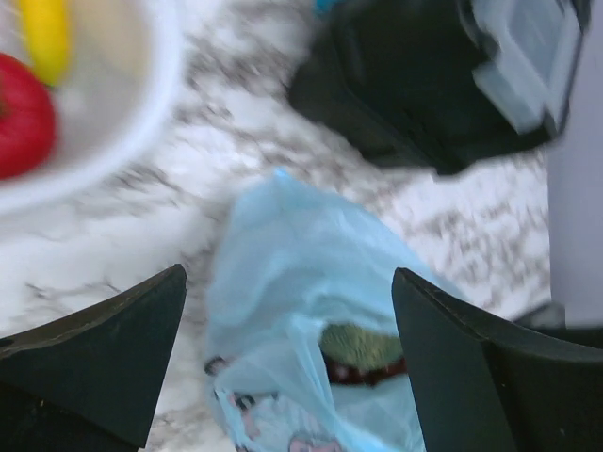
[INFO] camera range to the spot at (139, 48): 19.9cm
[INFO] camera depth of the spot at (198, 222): 35.0cm
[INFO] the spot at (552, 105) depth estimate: 29.6cm
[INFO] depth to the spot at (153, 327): 11.6cm
